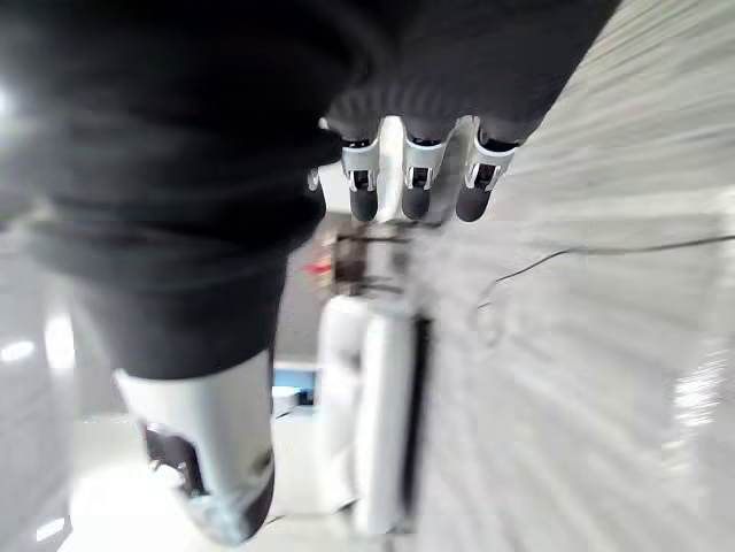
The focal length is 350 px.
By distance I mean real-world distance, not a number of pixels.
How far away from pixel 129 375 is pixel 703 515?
1.356ft

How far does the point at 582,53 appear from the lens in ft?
0.21

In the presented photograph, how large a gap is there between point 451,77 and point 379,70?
1.5 centimetres

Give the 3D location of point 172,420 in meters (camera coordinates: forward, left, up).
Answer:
(0.087, 0.047, -0.033)

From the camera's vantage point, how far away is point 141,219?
5.4cm

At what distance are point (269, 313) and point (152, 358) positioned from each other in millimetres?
26

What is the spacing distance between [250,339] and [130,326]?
24 millimetres

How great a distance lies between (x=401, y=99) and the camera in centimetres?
7.5

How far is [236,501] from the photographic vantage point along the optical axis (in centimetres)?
12.5

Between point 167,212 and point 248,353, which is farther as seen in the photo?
point 248,353

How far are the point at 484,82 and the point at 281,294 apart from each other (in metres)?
0.06

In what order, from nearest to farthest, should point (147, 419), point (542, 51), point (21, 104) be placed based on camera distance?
point (21, 104), point (542, 51), point (147, 419)

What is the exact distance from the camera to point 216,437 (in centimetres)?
9.5

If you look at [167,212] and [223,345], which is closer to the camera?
[167,212]

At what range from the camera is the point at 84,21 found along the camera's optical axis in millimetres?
36

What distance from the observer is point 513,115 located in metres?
0.08

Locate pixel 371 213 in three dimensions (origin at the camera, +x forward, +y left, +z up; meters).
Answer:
(0.166, -0.006, 0.036)

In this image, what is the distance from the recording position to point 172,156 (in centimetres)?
4.9

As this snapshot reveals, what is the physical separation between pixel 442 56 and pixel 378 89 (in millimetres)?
14

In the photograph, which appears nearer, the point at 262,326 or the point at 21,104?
the point at 21,104

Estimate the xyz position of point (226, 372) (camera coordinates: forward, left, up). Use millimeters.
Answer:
(82, 31, -20)

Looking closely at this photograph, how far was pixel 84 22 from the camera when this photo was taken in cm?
3.6

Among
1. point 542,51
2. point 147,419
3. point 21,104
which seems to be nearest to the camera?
point 21,104
